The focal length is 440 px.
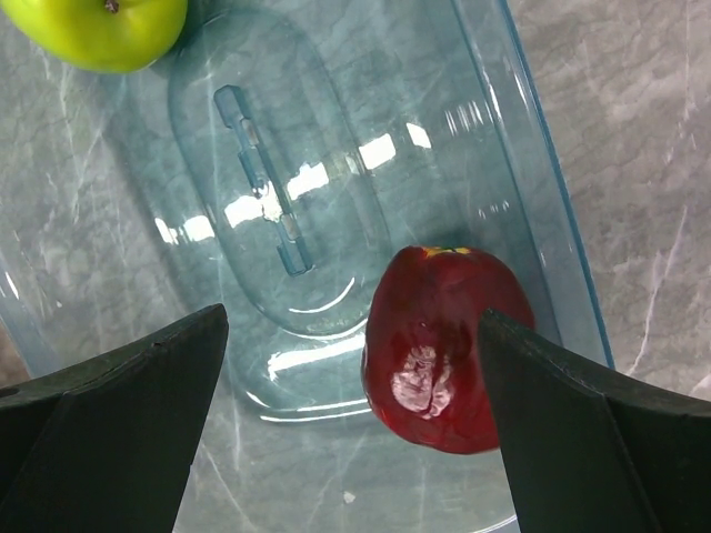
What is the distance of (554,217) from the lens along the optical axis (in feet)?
0.669

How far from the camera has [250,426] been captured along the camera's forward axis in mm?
287

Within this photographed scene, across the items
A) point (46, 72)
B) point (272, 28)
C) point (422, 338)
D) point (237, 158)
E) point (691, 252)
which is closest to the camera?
point (422, 338)

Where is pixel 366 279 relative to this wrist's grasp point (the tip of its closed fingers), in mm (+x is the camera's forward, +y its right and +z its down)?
(89, 6, -10)

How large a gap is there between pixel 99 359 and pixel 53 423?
0.030m

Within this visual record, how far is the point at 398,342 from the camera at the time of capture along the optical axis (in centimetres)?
17.3

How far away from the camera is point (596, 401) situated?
0.073 m

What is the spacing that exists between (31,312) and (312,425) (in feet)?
0.756

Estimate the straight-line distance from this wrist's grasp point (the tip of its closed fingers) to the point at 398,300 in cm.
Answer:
3.4

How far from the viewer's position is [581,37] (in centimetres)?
18.4

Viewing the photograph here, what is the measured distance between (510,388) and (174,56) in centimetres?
23.9

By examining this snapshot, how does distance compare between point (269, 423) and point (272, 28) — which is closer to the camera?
point (272, 28)

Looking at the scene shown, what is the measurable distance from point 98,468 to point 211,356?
0.189 ft

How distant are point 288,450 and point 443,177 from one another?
0.651 feet

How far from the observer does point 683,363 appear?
203 mm

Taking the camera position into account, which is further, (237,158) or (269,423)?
(269,423)

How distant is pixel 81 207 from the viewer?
0.283m

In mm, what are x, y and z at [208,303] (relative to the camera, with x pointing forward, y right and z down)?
(272, -97, 25)

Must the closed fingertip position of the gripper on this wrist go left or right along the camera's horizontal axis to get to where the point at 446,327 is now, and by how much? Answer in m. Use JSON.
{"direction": "right", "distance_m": 0.036}

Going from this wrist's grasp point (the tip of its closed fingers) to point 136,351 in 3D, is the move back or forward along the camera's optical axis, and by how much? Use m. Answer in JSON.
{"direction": "back", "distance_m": 0.047}

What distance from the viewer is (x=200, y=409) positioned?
129 millimetres

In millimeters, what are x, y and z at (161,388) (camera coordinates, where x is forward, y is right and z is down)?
(105, -49, 30)

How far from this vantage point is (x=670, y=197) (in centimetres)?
18.9

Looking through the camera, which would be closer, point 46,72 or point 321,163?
point 321,163

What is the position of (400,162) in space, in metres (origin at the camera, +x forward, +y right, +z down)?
(0.218, 0.018, -0.051)

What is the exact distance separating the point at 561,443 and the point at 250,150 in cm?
20.9

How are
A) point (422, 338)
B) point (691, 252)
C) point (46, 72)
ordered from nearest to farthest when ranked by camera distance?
1. point (422, 338)
2. point (691, 252)
3. point (46, 72)
